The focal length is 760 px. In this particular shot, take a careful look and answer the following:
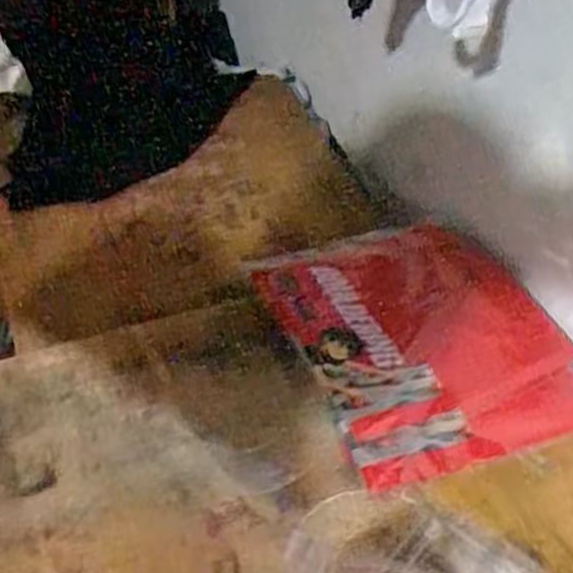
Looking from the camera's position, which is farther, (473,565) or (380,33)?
(380,33)

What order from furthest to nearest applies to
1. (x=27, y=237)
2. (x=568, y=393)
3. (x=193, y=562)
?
(x=27, y=237) → (x=568, y=393) → (x=193, y=562)

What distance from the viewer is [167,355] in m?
0.76

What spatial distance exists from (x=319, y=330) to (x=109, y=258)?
30.0cm

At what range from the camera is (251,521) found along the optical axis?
2.167ft

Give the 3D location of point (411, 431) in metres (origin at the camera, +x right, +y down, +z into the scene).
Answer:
(0.118, 0.137, 0.716)

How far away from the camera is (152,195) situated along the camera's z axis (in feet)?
3.06

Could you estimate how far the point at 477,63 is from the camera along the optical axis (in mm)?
860

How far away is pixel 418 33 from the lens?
0.94 meters

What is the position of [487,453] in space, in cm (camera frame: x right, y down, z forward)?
(19.3, 16.0, 72.3)

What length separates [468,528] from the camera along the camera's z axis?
26.62 inches

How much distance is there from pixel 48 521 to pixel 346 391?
0.28 meters

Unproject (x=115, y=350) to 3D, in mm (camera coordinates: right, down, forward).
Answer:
(-169, 63, 761)

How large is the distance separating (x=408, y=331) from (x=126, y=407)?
0.29m

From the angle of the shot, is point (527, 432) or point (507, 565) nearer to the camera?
point (507, 565)

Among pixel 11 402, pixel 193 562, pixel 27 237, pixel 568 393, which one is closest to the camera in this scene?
pixel 193 562

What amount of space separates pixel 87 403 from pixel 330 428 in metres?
0.23

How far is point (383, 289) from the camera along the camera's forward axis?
0.83 meters

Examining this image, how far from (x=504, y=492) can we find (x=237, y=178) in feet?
1.69

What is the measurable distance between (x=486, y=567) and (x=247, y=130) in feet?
2.17

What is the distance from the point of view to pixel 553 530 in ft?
2.24

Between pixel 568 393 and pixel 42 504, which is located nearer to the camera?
pixel 42 504

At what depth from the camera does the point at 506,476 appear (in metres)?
0.71
